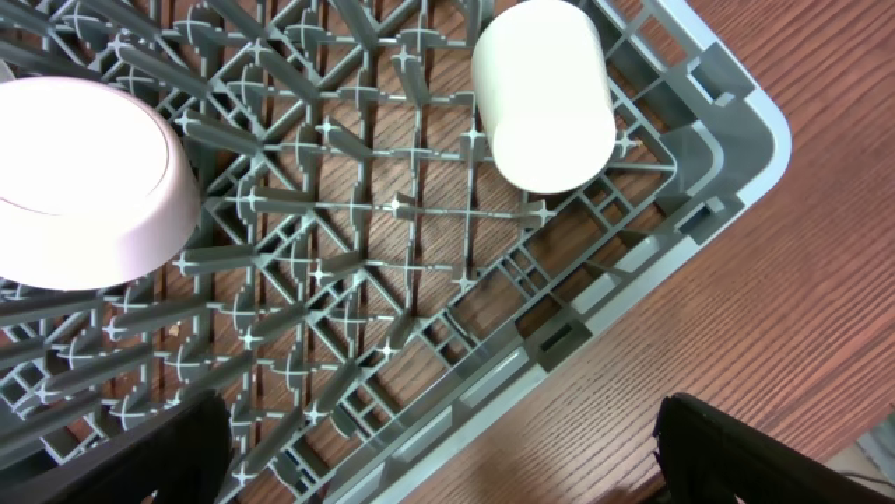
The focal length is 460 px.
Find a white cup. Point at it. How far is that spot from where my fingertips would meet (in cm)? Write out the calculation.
Where the fingertips would meet: pixel (442, 417), depth ≈ 9.5 cm
White cup: pixel (98, 182), depth ≈ 22.9 cm
Ahead = object depth - fingertip depth = 22.9 - 9.5 = 13.4 cm
Right of the fingertips ≈ -17.6 cm
Down from the fingertips ≈ -6.9 cm
Total distance = sqrt(ahead^2 + right^2 + down^2) = sqrt(13.4^2 + (-17.6)^2 + (-6.9)^2) = 23.2 cm
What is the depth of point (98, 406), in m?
0.326
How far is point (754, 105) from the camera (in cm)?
21.2
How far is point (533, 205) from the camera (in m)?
0.232
